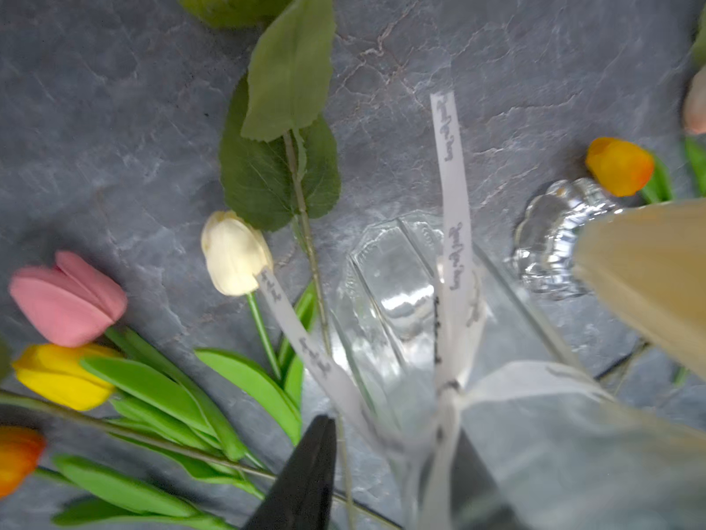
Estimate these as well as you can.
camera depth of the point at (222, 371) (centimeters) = 18.6
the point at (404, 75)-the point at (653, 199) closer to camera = point at (404, 75)
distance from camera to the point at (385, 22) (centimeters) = 17.5
